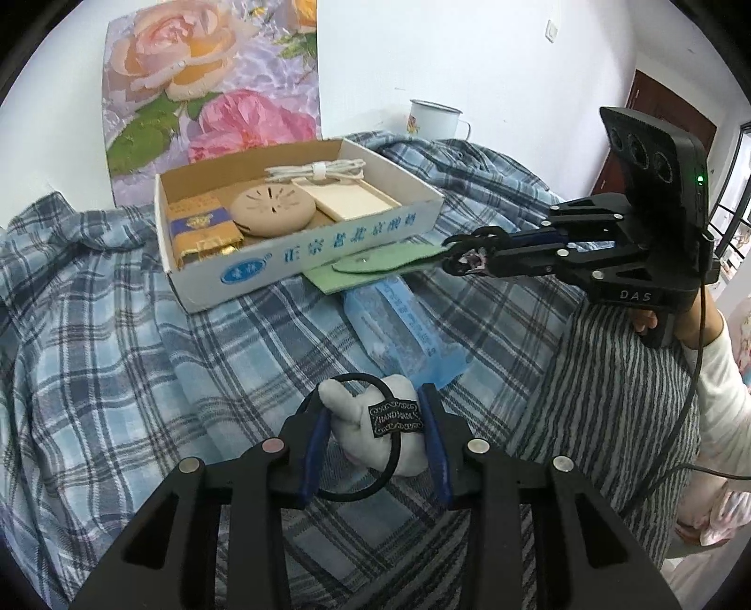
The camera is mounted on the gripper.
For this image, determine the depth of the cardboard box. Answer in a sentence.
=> That's 0.156m.
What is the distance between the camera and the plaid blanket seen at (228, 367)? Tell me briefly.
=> Maybe 0.152m.
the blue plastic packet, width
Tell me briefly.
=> roughly 0.040m
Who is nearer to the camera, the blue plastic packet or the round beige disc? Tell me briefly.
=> Looks like the blue plastic packet.
